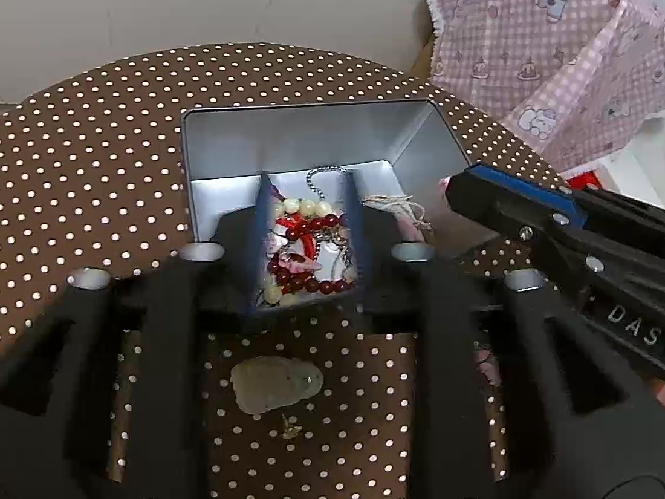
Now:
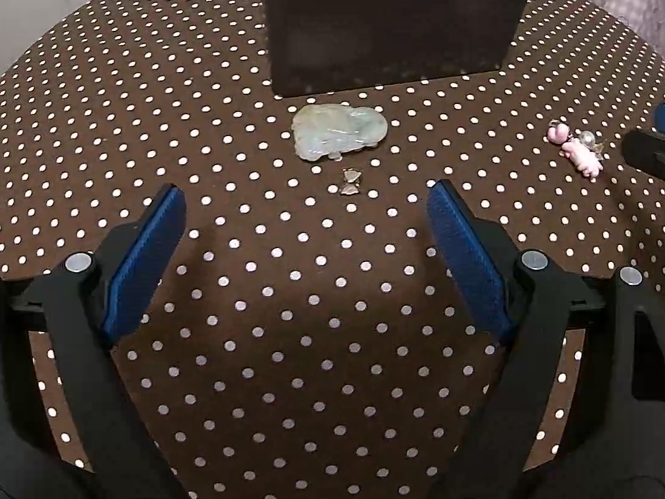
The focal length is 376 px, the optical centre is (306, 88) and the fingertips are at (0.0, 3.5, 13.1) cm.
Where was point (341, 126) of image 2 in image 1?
[278, 382]
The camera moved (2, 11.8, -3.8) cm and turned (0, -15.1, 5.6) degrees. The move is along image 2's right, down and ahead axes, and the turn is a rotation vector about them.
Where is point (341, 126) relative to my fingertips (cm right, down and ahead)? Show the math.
Same point in image 1: (278, 382)
Lens distortion: too large to triangulate
Depth by eye ≈ 16.8 cm
Right of the camera = (x - centre x) · depth / focal length = (341 - 306) · 16.8 / 376 = 1.6 cm
Down from the camera = (y - centre y) · depth / focal length = (126 - 88) · 16.8 / 376 = 1.7 cm
Offset = (right, down, depth) - fingertips = (1.6, 1.7, 16.8) - (0.0, 3.5, 13.1) = (1.6, -1.8, 3.7) cm
Would the fingertips close on that exact spot? no
